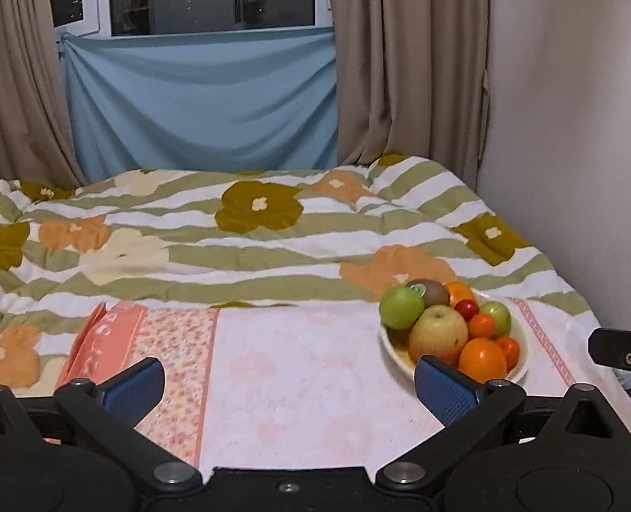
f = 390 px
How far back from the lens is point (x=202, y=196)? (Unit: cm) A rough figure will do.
119 cm
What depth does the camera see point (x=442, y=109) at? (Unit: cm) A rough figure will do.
146 cm
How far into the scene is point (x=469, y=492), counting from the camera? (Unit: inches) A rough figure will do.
2 in
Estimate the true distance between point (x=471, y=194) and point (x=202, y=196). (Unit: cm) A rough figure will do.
88 cm
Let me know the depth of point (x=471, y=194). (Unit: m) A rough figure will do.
1.23 m
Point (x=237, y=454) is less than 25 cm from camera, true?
no
